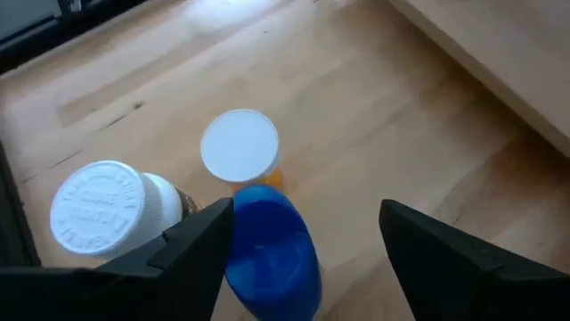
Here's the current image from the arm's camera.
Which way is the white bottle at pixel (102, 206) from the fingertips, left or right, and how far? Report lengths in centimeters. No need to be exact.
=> left: 9 cm
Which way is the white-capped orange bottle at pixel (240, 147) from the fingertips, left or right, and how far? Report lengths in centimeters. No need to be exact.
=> left: 4 cm
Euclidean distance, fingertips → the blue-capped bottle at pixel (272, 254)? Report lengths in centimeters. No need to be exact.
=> around 2 cm
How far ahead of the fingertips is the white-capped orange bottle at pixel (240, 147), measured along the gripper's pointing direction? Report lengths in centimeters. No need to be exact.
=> around 6 cm
